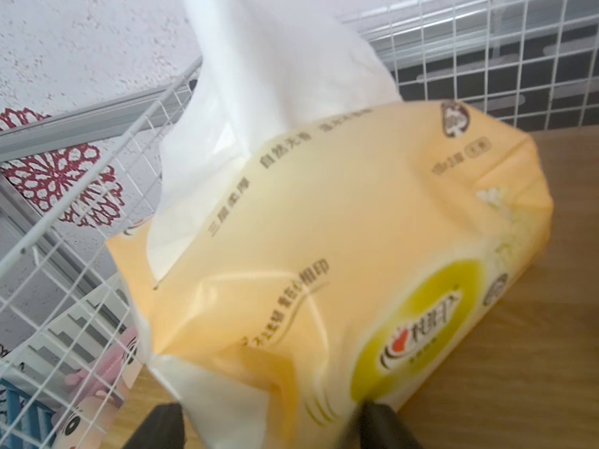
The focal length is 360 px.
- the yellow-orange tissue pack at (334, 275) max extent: 116 millimetres.
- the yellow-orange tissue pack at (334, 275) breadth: 75 millimetres.
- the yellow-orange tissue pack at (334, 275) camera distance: 83 millimetres.
